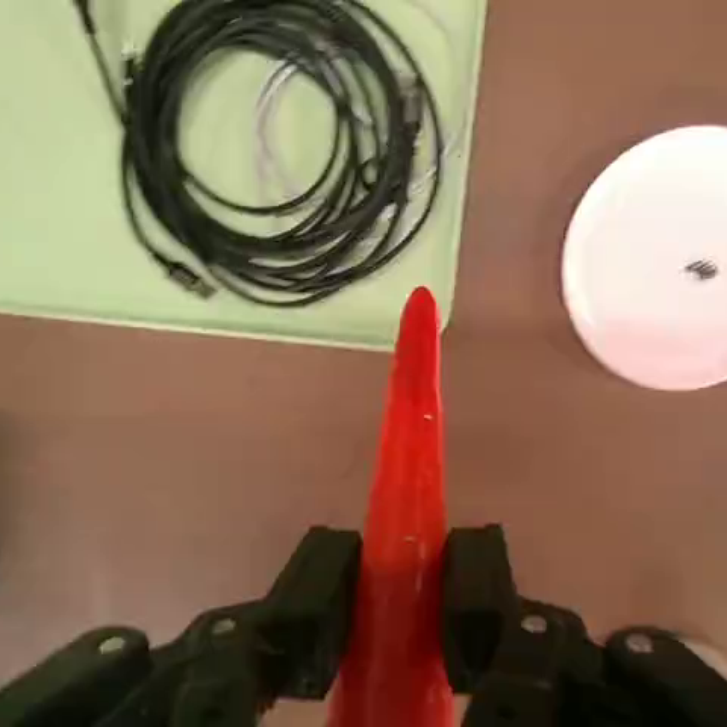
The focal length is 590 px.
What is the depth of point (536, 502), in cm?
46.4
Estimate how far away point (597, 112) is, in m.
0.40
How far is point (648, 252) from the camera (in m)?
0.42
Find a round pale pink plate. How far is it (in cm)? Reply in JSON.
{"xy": [694, 243], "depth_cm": 42.0}
